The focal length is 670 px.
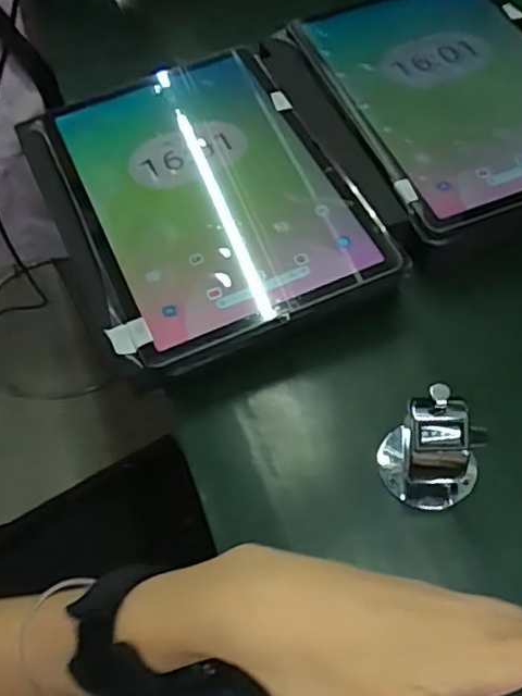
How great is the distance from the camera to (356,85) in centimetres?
52.0

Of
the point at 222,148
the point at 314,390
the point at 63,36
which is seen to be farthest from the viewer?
the point at 63,36

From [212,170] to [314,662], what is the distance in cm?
35.6

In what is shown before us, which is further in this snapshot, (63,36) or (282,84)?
(63,36)

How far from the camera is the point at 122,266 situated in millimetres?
438

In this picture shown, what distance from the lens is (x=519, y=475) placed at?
0.397 m

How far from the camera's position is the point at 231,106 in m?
0.518

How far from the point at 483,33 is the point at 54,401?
1.072m

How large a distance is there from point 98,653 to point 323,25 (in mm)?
509

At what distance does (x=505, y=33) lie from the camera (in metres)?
0.550

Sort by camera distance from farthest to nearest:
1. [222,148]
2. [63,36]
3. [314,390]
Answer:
[63,36], [222,148], [314,390]

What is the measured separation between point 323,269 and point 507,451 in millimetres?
161

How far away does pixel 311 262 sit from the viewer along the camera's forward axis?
1.366 ft

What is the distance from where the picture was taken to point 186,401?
0.411 meters

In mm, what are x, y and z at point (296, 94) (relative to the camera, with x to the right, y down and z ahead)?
(29, -181, 525)

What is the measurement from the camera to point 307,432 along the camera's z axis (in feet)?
1.283

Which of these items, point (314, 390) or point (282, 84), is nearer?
point (314, 390)

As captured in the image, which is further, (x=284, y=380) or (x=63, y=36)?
(x=63, y=36)

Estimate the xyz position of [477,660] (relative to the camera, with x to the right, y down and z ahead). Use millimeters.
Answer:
(79, 114, 222)

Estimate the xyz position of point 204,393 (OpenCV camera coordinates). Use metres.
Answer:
(-0.033, 0.032, 0.414)

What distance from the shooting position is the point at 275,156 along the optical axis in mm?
478

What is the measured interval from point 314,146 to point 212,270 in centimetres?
12.6

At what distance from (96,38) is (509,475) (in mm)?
757
